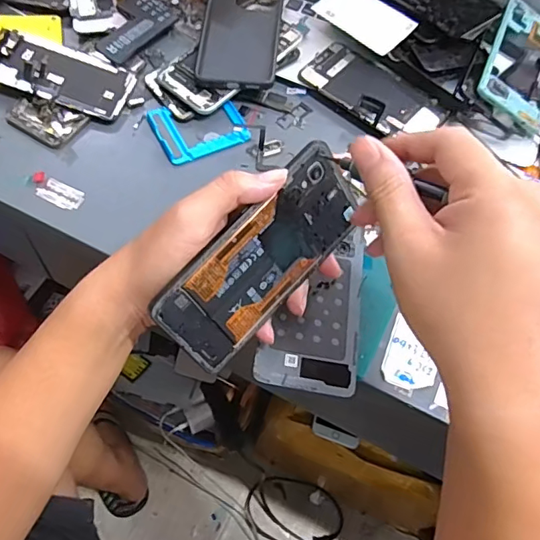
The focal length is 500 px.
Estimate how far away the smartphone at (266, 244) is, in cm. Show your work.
Edges: (340, 168), (175, 342)
Actual size across the view ≈ 16.2 cm
Size in the image = sqrt((340 - 175)^2 + (342 - 168)^2) = 240 px
Distance = focal length * actual size / size in the image = 500 * 16.2 / 240 = 33.8 cm
